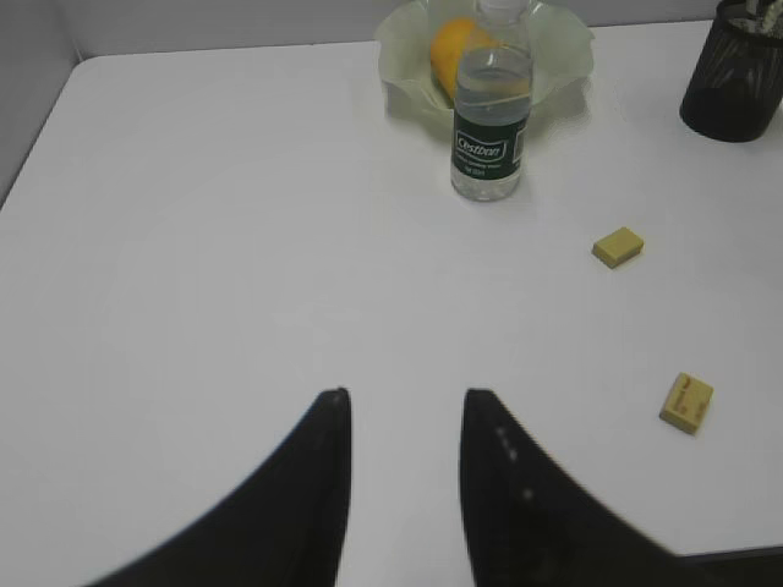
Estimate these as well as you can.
Which way, left or right, would I slide the gripper in a photo edit to move it away from the bottle near x=496, y=64? Answer: left
To drag the yellow eraser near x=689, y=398 away from the centre of the photo, which way should it be pulled, right or left? Answer: right
If I stand where the camera is, which way do I move my hand to go from the yellow eraser to the bottle near x=496, y=64, left or right? Answer: left
